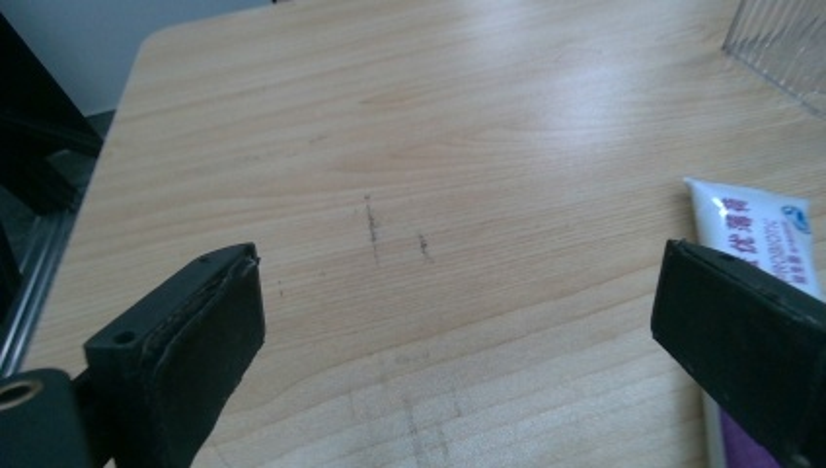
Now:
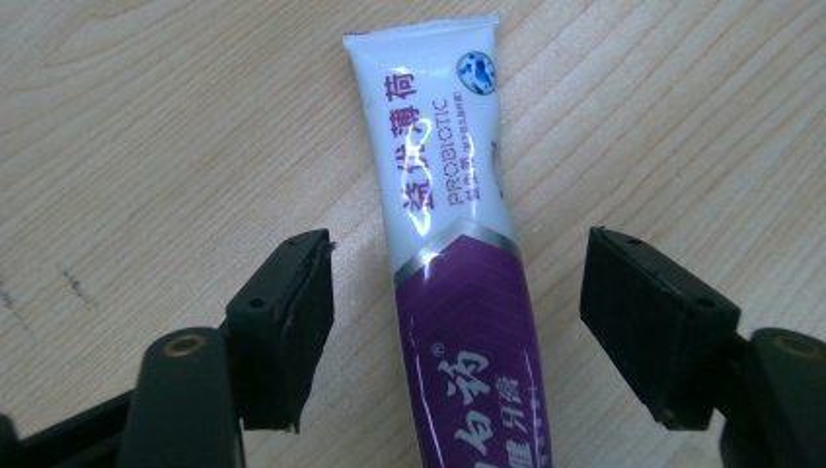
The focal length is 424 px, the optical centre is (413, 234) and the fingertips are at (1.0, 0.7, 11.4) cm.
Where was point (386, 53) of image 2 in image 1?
[720, 190]
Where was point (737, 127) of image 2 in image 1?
out of view
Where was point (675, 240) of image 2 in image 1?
out of view
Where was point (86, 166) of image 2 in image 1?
[465, 188]
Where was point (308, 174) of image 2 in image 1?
[626, 245]
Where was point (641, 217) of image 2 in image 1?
out of view
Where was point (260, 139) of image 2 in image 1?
[594, 214]
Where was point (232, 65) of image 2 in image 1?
[586, 172]
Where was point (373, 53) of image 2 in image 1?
[709, 187]
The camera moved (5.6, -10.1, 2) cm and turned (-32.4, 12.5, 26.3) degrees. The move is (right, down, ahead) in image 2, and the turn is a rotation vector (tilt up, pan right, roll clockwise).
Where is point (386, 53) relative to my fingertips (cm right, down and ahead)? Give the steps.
Match in image 1: (720, 190)
Lens distortion: small
Without the rotation = (720, 190) rotated by (32.4, -12.5, -26.3) degrees = (556, -224)
Shift in y = -224 - 53 = -277 px
Pixels from centre = -224 - 234 = -458 px
Depth = (focal length × move down - pixels from centre × move ahead) / shift = (424 × (-10.1) - (-458) × 2) / (-277) = (-4282.4 - (-916)) / (-277) = -3366.4 / (-277) = 12.2 cm
Right of the camera = (x - centre x) × depth / focal length = (386 - 413) × 12.2 / 424 = -0.8 cm
Down from the camera = (y - centre y) × depth / focal length = (53 - 234) × 12.2 / 424 = -5.2 cm
Offset = (right, down, depth) - fingertips = (-0.8, -5.2, 12.2) - (1.0, 0.7, 11.4) = (-1.8, -5.9, 0.8) cm
Would the fingertips close on that exact spot? no
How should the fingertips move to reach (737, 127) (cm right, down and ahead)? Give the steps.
Match in image 1: out of view, so can't triangulate
Estimated depth ≈ 12.6 cm
Right of the camera = (x - centre x) × depth / focal length = (737 - 413) × 12.6 / 424 = 9.6 cm
Down from the camera = (y - centre y) × depth / focal length = (127 - 234) × 12.6 / 424 = -3.2 cm
Offset = (right, down, depth) - fingertips = (9.6, -3.2, 12.6) - (1.0, 0.7, 11.4) = (8.6, -3.9, 1.2) cm
Would the fingertips close on that exact spot? no
